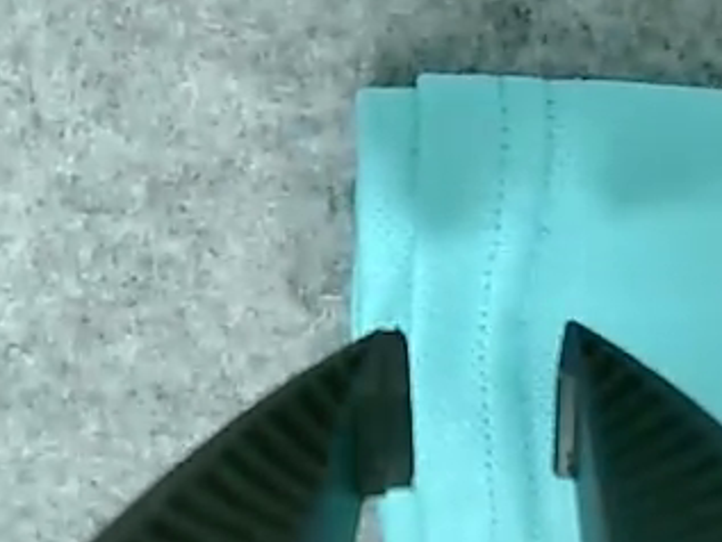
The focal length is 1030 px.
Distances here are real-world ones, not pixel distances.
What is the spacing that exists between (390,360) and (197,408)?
0.205 ft

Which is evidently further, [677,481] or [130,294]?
[130,294]

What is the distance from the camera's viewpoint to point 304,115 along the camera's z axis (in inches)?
6.07

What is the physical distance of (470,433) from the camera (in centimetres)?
15.9

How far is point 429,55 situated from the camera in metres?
0.15

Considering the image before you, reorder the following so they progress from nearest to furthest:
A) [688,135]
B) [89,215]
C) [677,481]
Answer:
[677,481] < [688,135] < [89,215]

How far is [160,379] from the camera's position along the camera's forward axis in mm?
175

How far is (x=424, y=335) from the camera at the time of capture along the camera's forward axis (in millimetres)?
155

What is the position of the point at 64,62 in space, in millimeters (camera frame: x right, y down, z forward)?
(-43, -31, 155)

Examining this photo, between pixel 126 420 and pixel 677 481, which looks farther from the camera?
pixel 126 420

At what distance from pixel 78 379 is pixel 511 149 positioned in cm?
8.1

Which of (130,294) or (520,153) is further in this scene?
(130,294)

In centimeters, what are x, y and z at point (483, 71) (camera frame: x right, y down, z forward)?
(1.8, -2.9, 14.9)

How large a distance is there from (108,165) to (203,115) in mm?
17

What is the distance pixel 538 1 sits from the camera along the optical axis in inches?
5.67

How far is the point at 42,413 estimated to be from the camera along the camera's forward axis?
0.589 ft

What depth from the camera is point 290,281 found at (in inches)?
6.51

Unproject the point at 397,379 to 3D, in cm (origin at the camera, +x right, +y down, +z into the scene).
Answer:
(0.4, 1.3, 12.2)

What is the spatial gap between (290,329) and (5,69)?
5.8cm

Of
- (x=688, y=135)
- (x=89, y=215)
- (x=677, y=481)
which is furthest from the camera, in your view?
(x=89, y=215)

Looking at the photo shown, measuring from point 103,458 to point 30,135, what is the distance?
0.185 feet

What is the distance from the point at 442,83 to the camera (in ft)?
0.49

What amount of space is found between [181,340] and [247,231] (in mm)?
22
